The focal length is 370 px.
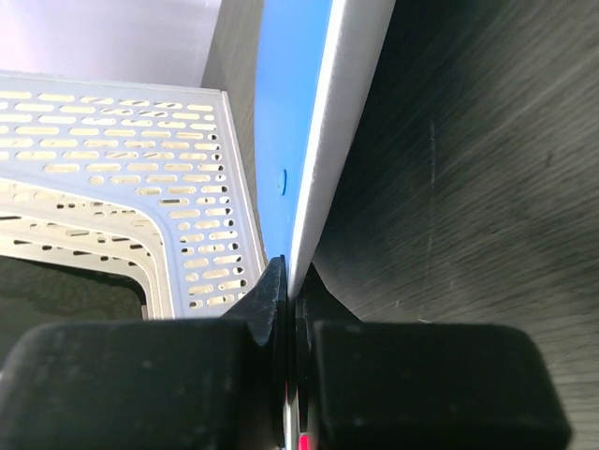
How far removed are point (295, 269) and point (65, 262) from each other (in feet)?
1.640

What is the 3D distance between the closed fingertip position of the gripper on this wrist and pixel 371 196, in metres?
0.079

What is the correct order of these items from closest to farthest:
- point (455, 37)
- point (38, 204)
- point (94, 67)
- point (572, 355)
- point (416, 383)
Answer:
point (416, 383), point (572, 355), point (455, 37), point (38, 204), point (94, 67)

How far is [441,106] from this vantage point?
160mm

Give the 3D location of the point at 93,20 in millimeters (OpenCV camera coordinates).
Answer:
(-243, -238, 423)

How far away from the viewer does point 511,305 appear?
139 millimetres

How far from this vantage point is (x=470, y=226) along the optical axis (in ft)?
0.500

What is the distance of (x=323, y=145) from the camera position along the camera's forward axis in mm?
89

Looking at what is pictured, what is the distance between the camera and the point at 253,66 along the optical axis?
340 millimetres

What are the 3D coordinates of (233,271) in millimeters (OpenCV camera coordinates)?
(-62, 43, 339)

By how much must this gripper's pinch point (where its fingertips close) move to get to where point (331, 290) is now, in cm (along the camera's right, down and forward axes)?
(2.4, 2.7, 10.1)

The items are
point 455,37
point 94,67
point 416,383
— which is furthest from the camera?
point 94,67

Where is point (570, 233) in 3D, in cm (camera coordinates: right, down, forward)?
(8.9, 0.3, 12.0)

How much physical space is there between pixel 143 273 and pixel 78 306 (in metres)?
0.093

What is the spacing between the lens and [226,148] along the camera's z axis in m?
0.382

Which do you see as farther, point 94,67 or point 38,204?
point 94,67

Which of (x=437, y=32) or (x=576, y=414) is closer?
(x=576, y=414)

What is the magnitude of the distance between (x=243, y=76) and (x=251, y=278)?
198mm

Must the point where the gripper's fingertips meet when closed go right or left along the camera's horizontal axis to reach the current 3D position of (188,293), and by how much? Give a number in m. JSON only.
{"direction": "left", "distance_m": 0.094}

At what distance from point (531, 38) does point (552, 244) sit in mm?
71

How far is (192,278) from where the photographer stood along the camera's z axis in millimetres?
321

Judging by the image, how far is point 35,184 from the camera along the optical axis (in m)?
0.293

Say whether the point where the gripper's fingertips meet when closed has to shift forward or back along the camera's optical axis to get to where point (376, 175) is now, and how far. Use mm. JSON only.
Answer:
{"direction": "forward", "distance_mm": 52}

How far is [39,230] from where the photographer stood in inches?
16.60

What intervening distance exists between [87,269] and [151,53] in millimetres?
307

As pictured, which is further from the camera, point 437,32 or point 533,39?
point 437,32

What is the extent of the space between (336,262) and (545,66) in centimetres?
15.6
